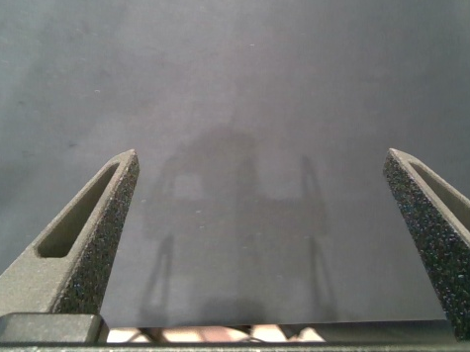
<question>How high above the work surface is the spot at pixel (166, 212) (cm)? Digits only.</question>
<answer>0.0</answer>
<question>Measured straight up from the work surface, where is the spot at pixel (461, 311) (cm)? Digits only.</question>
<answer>14.3</answer>
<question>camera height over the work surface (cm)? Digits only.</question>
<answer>22.7</answer>
